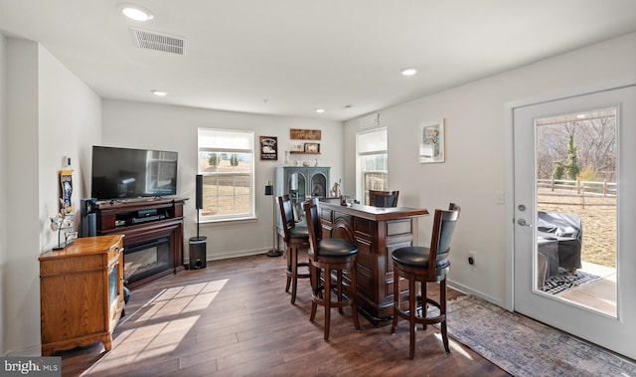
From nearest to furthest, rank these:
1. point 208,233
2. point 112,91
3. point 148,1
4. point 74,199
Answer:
point 148,1
point 74,199
point 112,91
point 208,233

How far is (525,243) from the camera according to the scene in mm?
2812

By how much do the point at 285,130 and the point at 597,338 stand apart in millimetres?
4755

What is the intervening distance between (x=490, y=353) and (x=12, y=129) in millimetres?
4127

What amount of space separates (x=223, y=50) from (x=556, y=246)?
3.52 m

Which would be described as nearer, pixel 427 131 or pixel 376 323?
pixel 376 323

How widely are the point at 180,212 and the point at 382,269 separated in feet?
10.1

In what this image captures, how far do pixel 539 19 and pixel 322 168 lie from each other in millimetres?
3646

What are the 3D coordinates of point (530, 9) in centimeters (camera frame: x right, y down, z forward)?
(139, -117, 186)

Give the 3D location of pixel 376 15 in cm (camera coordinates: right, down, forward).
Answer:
(40, -118, 194)

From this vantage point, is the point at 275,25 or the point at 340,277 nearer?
the point at 275,25

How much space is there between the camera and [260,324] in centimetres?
270

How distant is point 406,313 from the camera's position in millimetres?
2475

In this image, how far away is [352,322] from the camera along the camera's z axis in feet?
8.89

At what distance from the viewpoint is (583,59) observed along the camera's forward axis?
240 cm

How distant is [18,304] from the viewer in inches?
88.6

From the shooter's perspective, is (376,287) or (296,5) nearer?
(296,5)

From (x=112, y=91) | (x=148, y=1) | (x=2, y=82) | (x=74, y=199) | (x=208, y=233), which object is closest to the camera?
(x=148, y=1)

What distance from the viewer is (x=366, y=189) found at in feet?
17.9

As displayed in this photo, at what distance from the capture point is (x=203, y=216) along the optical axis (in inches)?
188

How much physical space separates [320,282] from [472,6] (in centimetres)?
294

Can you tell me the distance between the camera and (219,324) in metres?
2.70

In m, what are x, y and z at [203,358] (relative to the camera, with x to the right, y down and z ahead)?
(-0.89, 1.32, 2.21)
